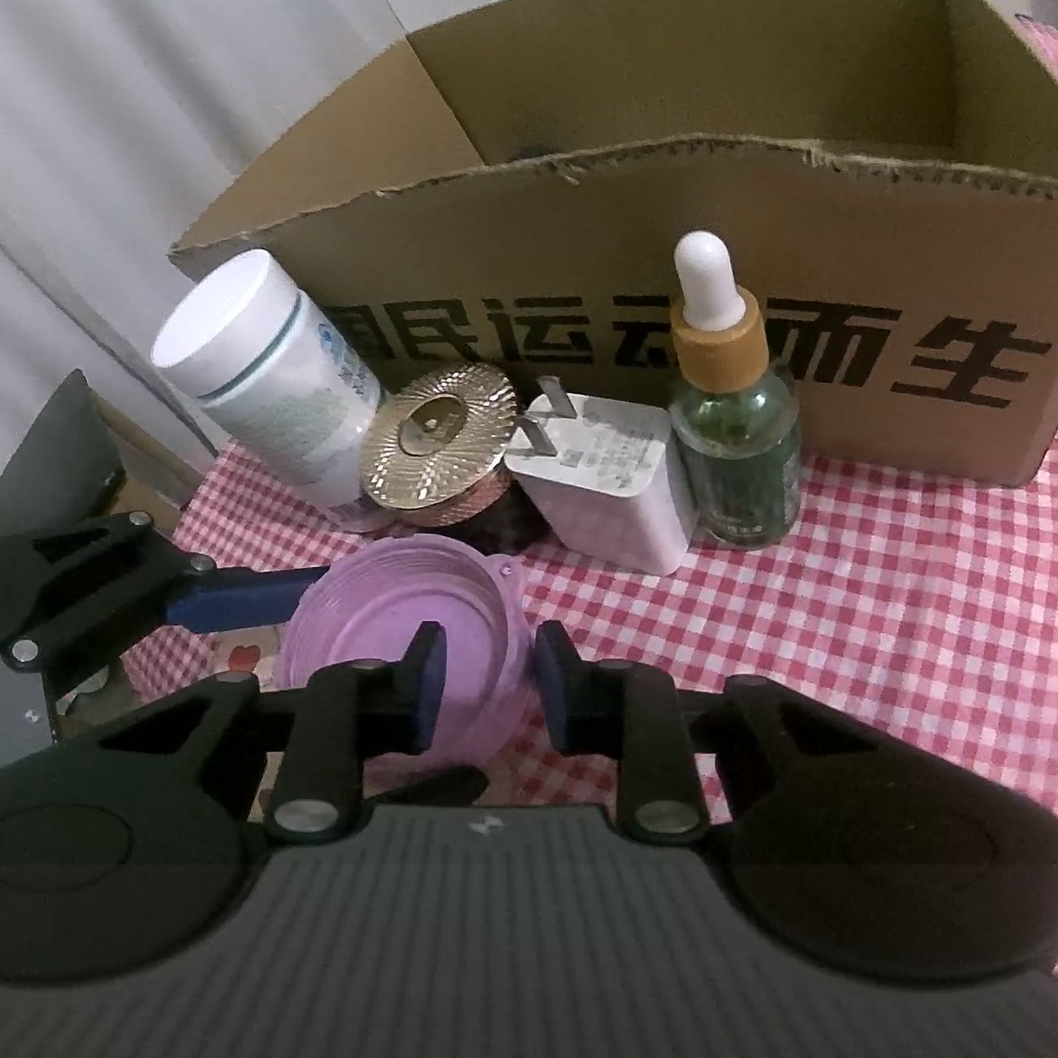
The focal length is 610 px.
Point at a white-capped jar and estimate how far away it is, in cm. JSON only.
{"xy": [248, 345], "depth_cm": 16.7}
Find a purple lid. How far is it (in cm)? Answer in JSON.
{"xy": [394, 585], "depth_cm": 17.1}
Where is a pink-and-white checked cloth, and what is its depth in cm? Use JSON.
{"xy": [968, 619], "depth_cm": 12.7}
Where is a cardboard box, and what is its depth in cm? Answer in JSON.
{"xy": [918, 208], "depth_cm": 8.5}
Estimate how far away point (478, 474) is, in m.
0.173
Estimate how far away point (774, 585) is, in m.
0.161
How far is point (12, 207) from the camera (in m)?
0.685
